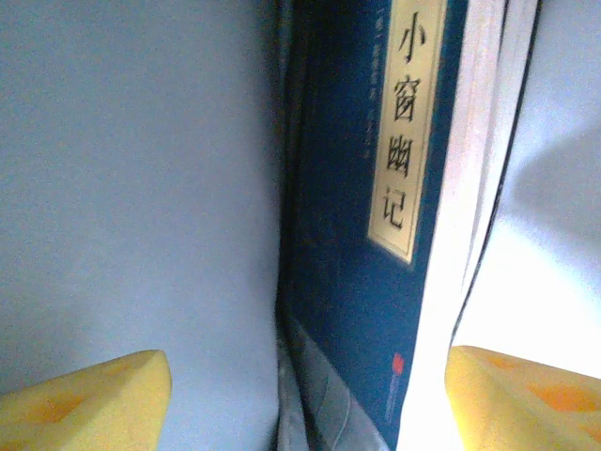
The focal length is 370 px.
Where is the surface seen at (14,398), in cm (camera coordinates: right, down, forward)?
(-5.3, 3.2, 6.7)

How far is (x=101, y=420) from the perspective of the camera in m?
0.064

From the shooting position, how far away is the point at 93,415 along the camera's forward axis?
2.44 inches

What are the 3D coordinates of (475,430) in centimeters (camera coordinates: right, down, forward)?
(3.8, 4.5, 7.9)

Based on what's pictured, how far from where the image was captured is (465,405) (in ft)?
0.276

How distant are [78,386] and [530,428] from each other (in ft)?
0.274

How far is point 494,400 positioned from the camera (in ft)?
0.235

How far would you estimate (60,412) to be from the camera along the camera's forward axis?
0.068 meters

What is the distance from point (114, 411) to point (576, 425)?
3.12 inches

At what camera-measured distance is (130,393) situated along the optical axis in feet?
0.244

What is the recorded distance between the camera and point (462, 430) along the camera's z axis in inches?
3.37

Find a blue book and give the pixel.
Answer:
(366, 254)

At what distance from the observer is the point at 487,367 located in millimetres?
76
